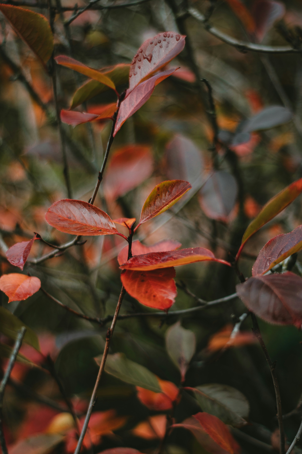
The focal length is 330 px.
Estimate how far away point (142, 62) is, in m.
0.170
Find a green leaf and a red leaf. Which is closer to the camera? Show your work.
Green leaf: pixel (223, 403), depth ≈ 22.1 cm
Red leaf: pixel (170, 259), depth ≈ 15.4 cm
Compare the depths: 15.4 < 22.1
Closer: red leaf
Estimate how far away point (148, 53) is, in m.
0.169
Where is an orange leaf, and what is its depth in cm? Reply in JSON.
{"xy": [151, 287], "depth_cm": 16.1}
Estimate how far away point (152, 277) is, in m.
0.163
